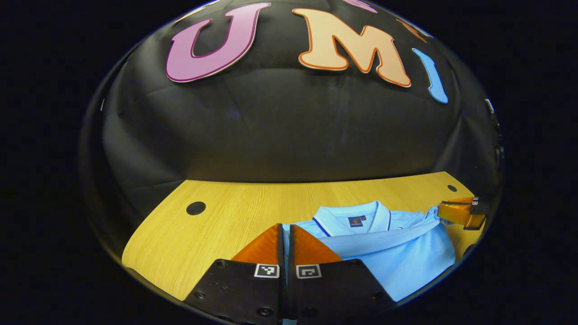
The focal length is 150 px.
Q1. In this image, which is closer: the spot at pixel [303, 161] or the wooden table at [226, 217]? Answer in a sentence.
A1. Depth-wise, of the spot at pixel [303, 161] and the wooden table at [226, 217], the nearer is the wooden table at [226, 217].

Q2. Tell me the distance from the camera to the spot at pixel [293, 126]. (in inches) Tell me briefly.
A2. The depth of the spot at pixel [293, 126] is 12 inches.

Q3. Which of the two, the spot at pixel [378, 150] or the spot at pixel [277, 210], is further from the camera? Answer in a sentence.
A3. Of the spot at pixel [378, 150] and the spot at pixel [277, 210], the more distant from the viewpoint is the spot at pixel [378, 150].

